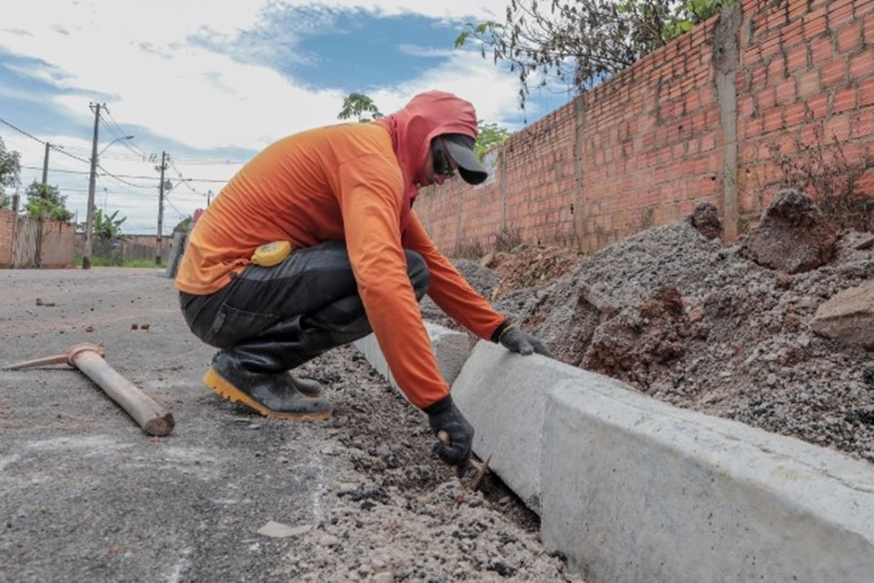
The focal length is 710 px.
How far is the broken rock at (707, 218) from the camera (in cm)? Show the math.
Opposite edges: (707, 202), (707, 238)
Physical size ≈ 21.0 cm
Apparent size = 238 - 202 = 36 px
Distance from the camera = focal length × physical size / apparent size = 710 × 21.0 / 36 = 414.2 cm
